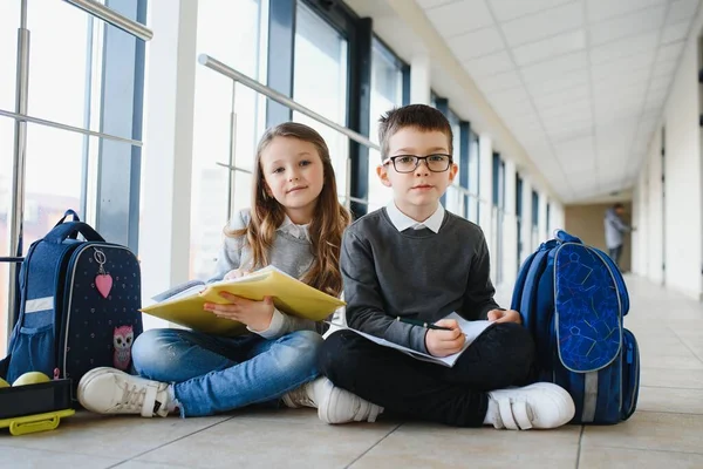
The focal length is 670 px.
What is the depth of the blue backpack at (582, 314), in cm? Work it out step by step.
Opposite edges: (545, 241), (621, 421)
True span ~ 34.0 cm
Span in pixels = sqrt((621 - 545)**2 + (421 - 241)**2) = 195 px
Depth = focal length * true span / span in pixels = 670 * 34.0 / 195 = 116.8 cm
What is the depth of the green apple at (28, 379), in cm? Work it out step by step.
Opposite edges: (11, 385), (50, 380)
True span ~ 6.7 cm
Span in pixels = sqrt((50 - 11)**2 + (385 - 380)**2) = 39 px
Depth = focal length * true span / span in pixels = 670 * 6.7 / 39 = 115.1 cm
